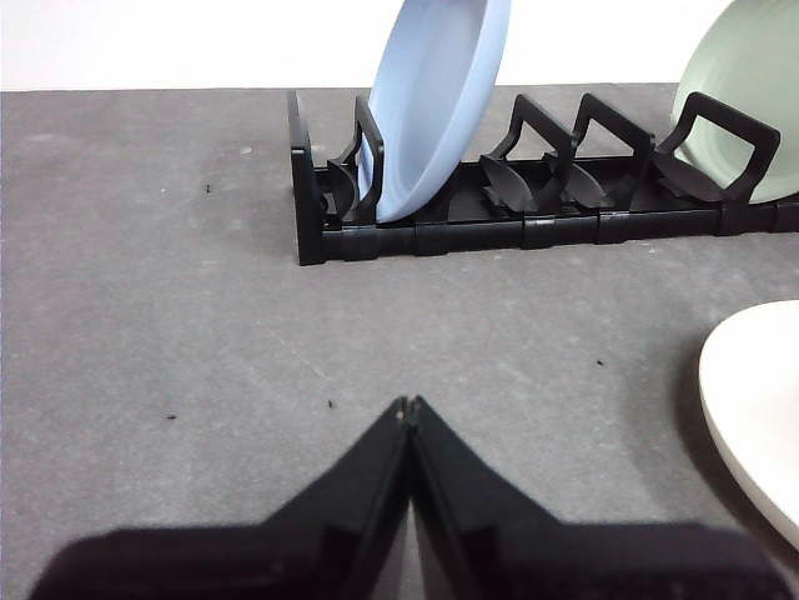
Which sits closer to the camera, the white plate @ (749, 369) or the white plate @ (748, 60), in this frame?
The white plate @ (749, 369) is closer.

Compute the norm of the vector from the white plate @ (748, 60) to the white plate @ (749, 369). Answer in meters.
I get 0.329 m.

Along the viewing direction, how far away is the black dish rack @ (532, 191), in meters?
0.465 m from the camera.

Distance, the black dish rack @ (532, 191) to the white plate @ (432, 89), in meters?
Straight line: 0.120 m.

